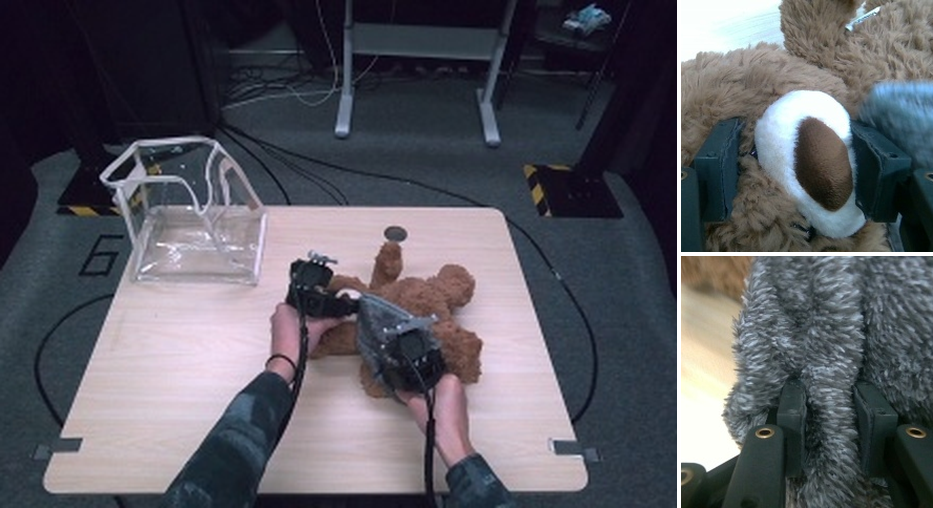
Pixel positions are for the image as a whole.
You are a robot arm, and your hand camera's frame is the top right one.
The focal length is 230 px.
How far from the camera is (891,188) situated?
7.6 cm

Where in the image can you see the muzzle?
(779,133)

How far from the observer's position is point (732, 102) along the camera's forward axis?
0.096m

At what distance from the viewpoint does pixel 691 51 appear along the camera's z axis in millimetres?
197

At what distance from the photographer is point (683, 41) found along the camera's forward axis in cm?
19.6
